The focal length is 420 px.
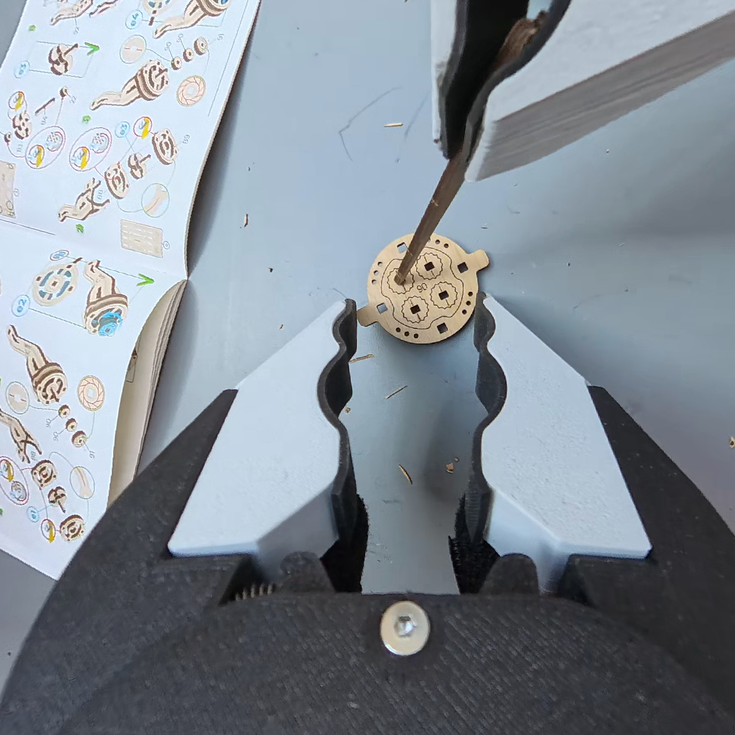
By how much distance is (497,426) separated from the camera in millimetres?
81

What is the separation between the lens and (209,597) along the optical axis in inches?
2.47

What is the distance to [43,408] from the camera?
0.676 ft

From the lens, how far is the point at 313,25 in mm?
170

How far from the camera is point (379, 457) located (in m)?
0.166

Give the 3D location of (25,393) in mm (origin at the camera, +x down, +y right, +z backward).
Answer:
(9, -150, -209)

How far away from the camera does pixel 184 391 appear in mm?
198

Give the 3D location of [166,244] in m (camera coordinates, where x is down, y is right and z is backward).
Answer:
(-0.057, -0.087, -0.193)

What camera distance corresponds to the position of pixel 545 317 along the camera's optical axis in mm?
141

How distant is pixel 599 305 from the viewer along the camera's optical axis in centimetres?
13.5

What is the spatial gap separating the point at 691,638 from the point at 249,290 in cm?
17.6

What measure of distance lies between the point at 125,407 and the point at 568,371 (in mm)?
182

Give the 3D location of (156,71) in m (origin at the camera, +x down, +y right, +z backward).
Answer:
(-0.138, -0.095, -0.195)

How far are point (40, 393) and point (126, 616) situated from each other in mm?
182

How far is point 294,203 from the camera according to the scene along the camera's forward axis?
0.578 feet
